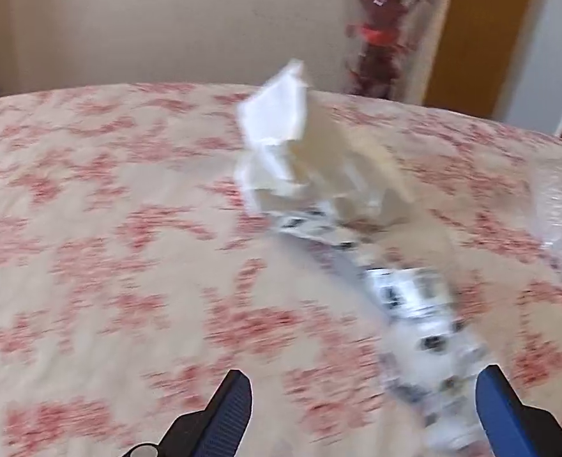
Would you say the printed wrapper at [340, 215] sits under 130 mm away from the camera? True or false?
false
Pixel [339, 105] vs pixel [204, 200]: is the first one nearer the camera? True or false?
false
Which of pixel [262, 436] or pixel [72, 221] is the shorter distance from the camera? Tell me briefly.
That's pixel [262, 436].
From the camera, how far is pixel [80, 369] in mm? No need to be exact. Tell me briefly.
Its depth is about 154 mm.
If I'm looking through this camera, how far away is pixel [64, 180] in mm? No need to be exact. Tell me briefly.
Maybe 268 mm.
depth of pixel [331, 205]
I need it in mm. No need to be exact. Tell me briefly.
Maybe 213 mm.
